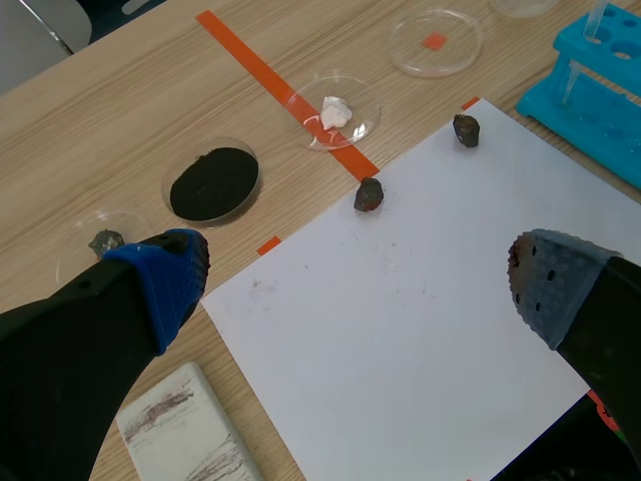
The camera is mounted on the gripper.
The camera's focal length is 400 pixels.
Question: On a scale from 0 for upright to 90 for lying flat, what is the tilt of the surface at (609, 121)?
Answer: 90 degrees

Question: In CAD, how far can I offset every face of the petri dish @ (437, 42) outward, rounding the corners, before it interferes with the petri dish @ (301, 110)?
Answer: 37 mm

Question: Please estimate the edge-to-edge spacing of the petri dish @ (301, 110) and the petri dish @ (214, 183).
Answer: 38 mm

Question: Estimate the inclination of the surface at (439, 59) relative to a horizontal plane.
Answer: 1 degree

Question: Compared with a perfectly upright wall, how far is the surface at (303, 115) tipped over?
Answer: 89 degrees

